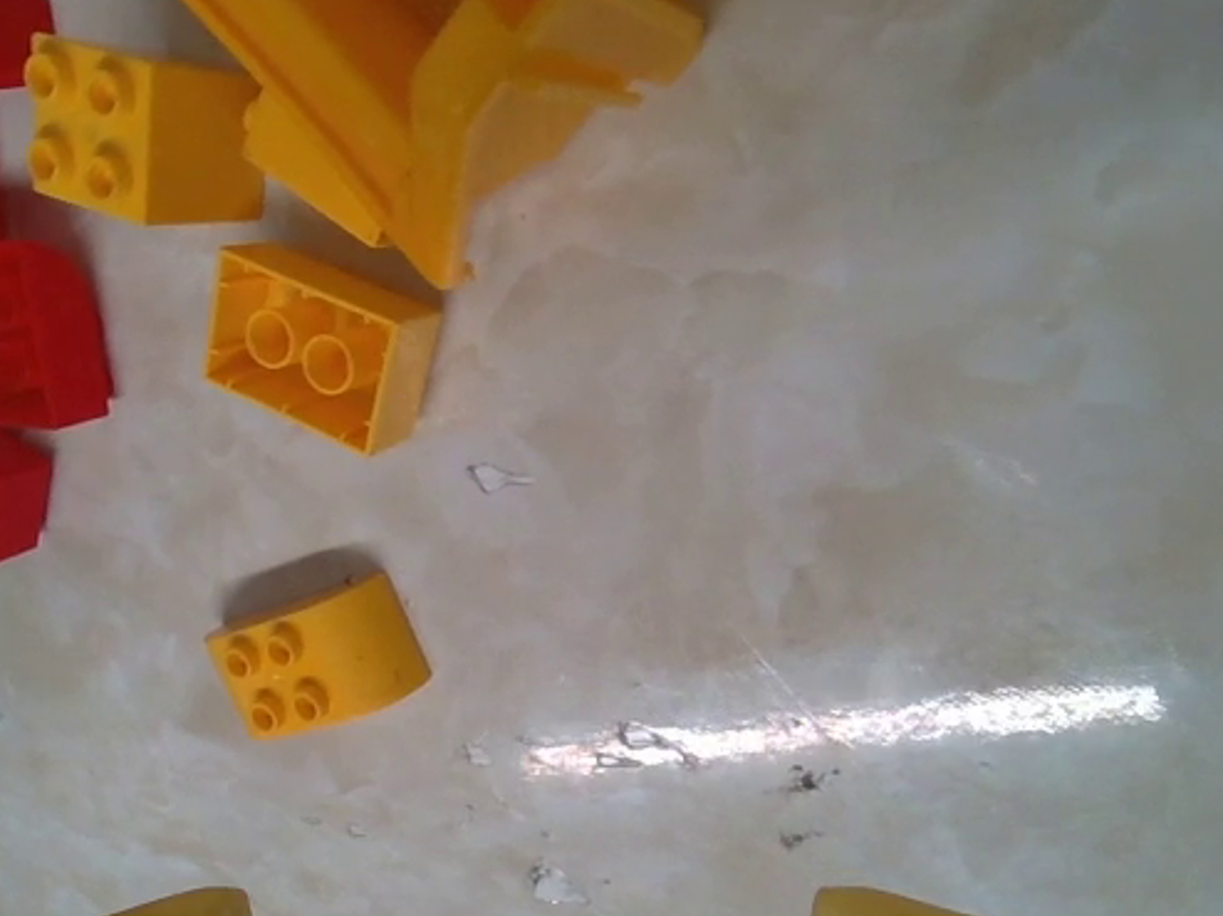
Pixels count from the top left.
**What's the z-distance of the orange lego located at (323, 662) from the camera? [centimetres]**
25 cm.

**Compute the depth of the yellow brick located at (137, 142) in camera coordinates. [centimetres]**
20 cm.

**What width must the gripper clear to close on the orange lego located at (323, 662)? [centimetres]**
3 cm.

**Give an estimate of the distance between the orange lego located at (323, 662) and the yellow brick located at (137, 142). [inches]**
5 in.

